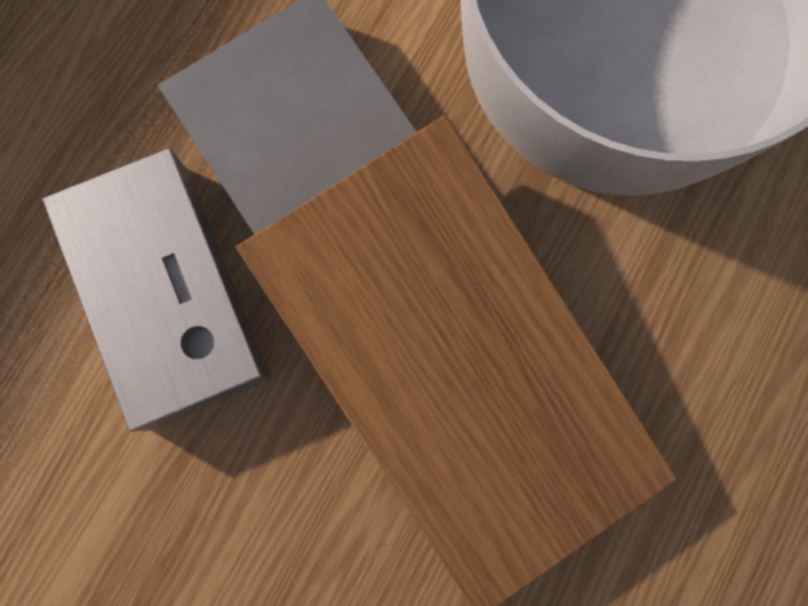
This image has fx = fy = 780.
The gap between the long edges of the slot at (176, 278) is 0.2 in.
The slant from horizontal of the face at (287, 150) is 0°.
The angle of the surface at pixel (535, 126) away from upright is 5°.
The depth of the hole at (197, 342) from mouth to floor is 0.4 in.
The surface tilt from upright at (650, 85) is 90°.
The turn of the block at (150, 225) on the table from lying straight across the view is 67°.
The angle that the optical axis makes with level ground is 82°.
